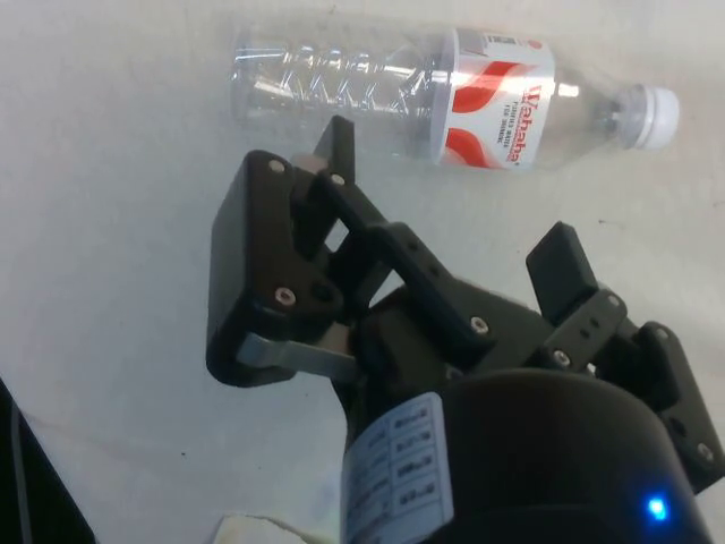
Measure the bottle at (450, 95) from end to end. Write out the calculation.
True size ≈ 22.4 cm
Endpoints: (232, 73), (677, 119)
Size in the image = √((677 - 232)² + (119 - 73)²) = 447 px
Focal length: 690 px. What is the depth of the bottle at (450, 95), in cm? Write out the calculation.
Distance from the camera = focal length × true size / size in the image = 690 × 22.4 / 447 = 34.6 cm
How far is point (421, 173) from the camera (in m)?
0.424
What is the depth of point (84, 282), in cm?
48.2
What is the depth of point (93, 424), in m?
0.571
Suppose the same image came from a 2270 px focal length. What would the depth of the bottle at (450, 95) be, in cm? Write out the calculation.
Distance from the camera = focal length × true size / size in the image = 2270 × 22.4 / 447 = 113.8 cm
